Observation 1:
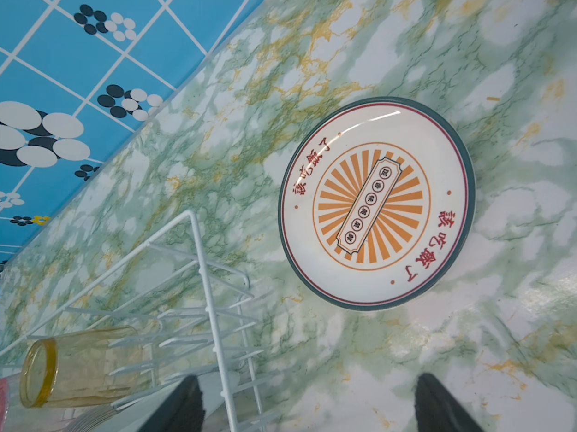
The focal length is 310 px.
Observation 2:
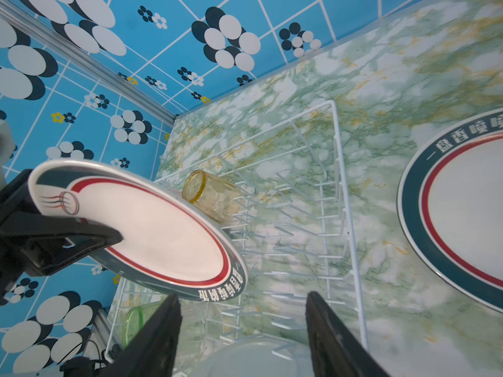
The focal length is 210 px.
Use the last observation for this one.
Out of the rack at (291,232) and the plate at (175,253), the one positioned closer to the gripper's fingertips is the plate.
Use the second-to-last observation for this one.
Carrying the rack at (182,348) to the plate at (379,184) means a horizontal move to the right in the frame.
